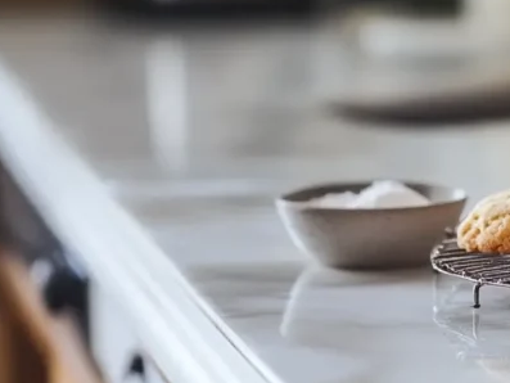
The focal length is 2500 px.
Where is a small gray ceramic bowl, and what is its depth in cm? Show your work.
Location: (370, 228)
Edge pixels: (287, 229), (457, 222)
Size in the image = sqrt((457 - 287)^2 + (229 - 222)^2) = 170 px
True size: about 8.6 cm
Depth = focal length * true size / size in the image = 2500 * 8.6 / 170 = 126.5 cm
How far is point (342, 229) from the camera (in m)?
1.245
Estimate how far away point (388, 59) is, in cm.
234.6
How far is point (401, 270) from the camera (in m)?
1.265
